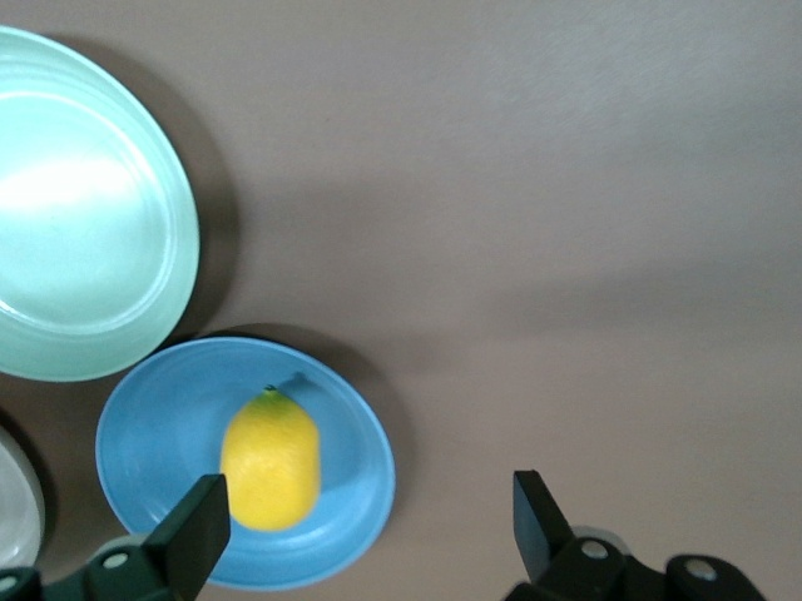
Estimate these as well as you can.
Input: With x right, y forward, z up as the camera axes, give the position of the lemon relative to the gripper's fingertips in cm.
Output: -6.7, 11.8, -3.4
